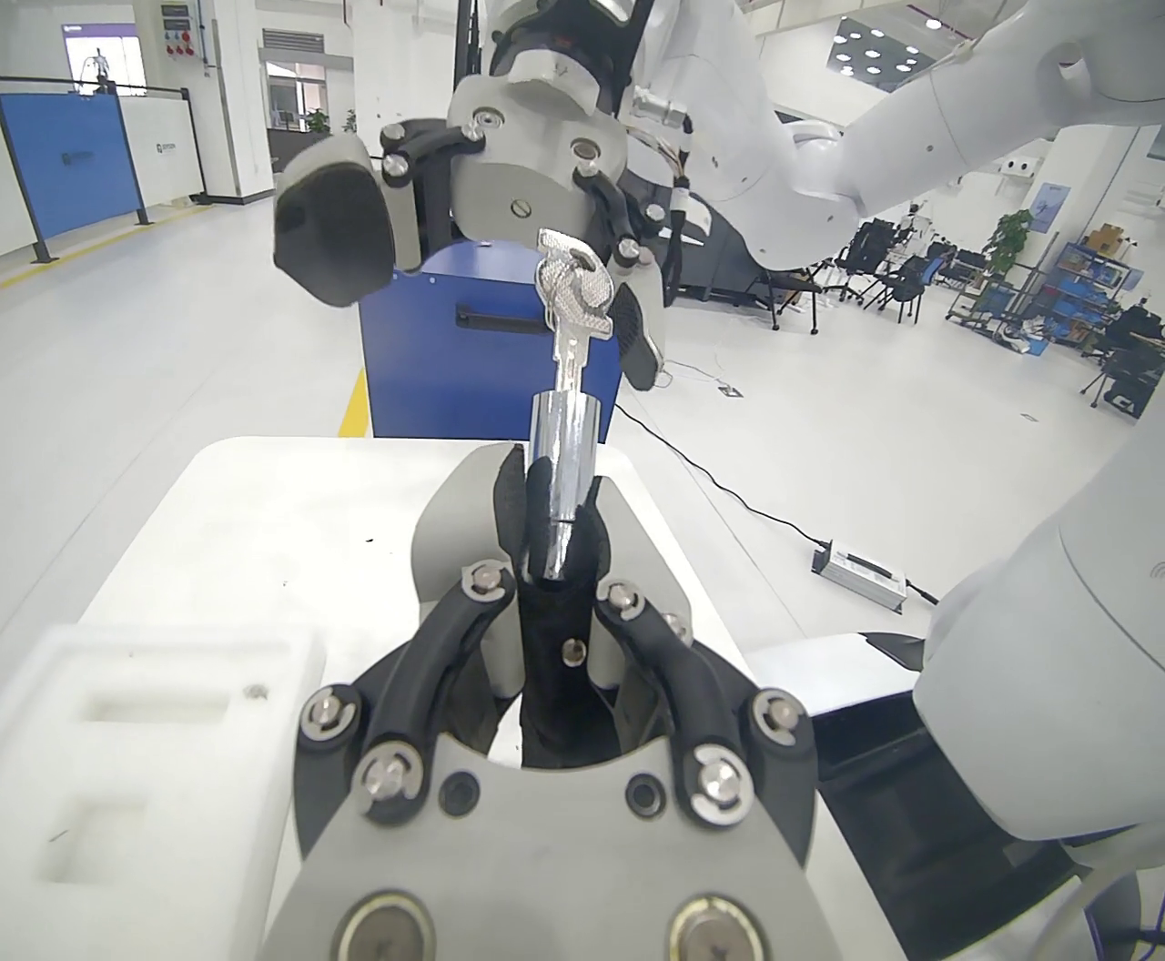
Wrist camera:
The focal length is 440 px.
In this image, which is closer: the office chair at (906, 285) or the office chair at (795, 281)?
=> the office chair at (795, 281)
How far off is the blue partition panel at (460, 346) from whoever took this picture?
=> 65.0 centimeters
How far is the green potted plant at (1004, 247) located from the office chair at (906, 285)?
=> 134.1 centimeters
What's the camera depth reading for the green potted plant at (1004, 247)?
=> 465.6 centimeters
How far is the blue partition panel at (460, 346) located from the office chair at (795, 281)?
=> 457.6 centimeters
